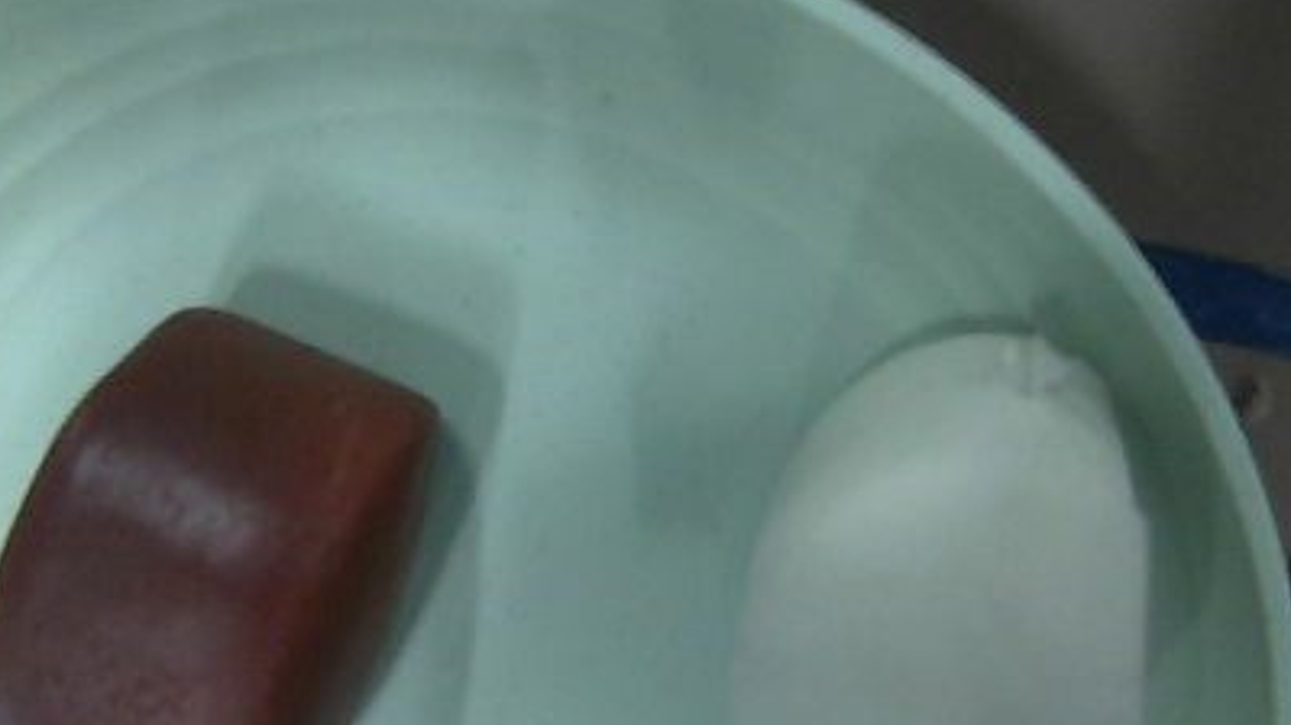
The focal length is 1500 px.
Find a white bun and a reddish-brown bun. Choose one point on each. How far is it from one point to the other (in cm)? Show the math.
White bun: pixel (946, 648), depth ≈ 15.4 cm
Reddish-brown bun: pixel (198, 580), depth ≈ 15.3 cm
Difference across the image ≈ 7.7 cm
Depth difference = 15.4 - 15.3 = 0.1 cm
Straight-line distance = √(difference across the image² + depth difference²) = √(7.7² + 0.1²) = 7.7 cm
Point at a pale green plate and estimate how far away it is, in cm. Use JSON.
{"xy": [574, 85], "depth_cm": 16.8}
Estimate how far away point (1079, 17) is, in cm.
16.9
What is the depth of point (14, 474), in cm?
19.0
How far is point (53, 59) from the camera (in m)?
0.16
